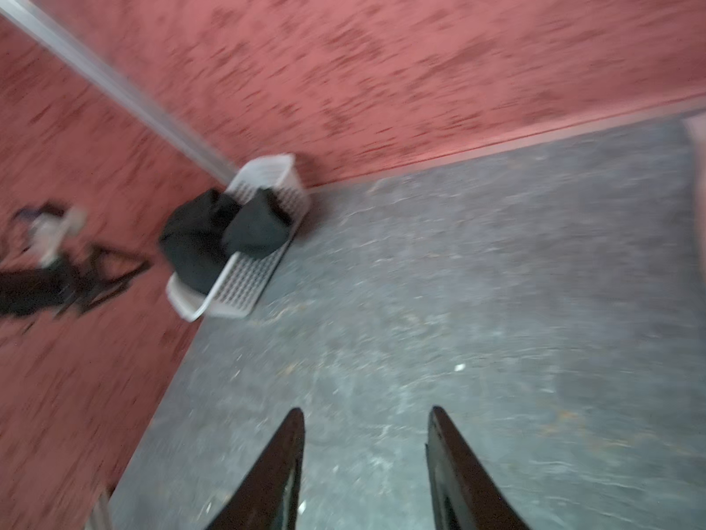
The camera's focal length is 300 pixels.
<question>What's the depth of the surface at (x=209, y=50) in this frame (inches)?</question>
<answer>19.0</answer>
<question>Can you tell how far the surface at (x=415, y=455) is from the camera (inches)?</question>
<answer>12.0</answer>
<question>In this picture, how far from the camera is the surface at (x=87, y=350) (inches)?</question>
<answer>25.5</answer>
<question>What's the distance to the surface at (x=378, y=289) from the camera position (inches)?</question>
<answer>17.2</answer>
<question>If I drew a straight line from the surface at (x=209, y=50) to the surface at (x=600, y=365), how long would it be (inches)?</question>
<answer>25.3</answer>
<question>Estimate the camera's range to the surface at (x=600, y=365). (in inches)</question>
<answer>9.6</answer>
